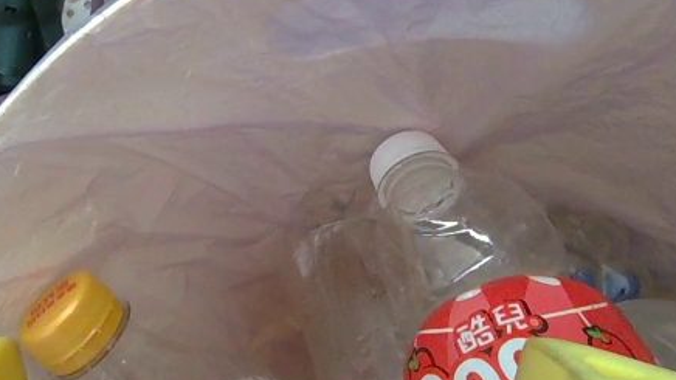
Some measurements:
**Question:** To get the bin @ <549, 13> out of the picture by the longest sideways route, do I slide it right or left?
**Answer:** left

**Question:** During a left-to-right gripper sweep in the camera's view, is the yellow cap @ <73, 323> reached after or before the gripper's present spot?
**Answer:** before

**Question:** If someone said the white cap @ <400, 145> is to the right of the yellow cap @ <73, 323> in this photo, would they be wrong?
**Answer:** no

